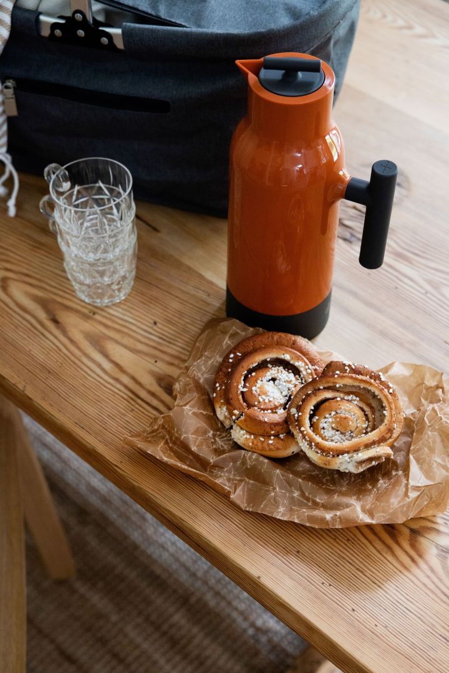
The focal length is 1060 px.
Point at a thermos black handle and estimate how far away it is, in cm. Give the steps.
Position in the image: (374, 209)
Opposite edges: (370, 267), (378, 161)
Span in pixels = √((378 − 370)² + (267 − 161)²) = 106 px
Real span ≈ 10.2 cm
Distance from the camera = focal length × real span ÷ span in pixels = 1060 × 10.2 ÷ 106 = 102.0 cm
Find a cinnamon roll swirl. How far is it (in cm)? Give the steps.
Position in the image: (264, 389)
Opposite edges: (247, 448), (279, 333)
Span in pixels = √((279 − 247)² + (448 − 333)²) = 119 px
Real span ≈ 12.2 cm
Distance from the camera = focal length × real span ÷ span in pixels = 1060 × 12.2 ÷ 119 = 108.7 cm
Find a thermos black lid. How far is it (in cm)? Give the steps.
Position in the image: (290, 75)
Opposite edges: (259, 73), (323, 76)
Span in pixels = √((323 − 259)² + (76 − 73)²) = 64 px
Real span ≈ 6.1 cm
Distance from the camera = focal length × real span ÷ span in pixels = 1060 × 6.1 ÷ 64 = 101.0 cm
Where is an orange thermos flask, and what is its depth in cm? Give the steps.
Position in the image: (293, 196)
Opposite edges: (290, 331), (297, 55)
Span in pixels = √((297 − 290)² + (331 − 55)²) = 276 px
Real span ≈ 26.9 cm
Distance from the camera = focal length × real span ÷ span in pixels = 1060 × 26.9 ÷ 276 = 103.3 cm
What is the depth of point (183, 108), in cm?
118.6
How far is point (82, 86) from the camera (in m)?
1.212
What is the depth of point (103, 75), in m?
1.204
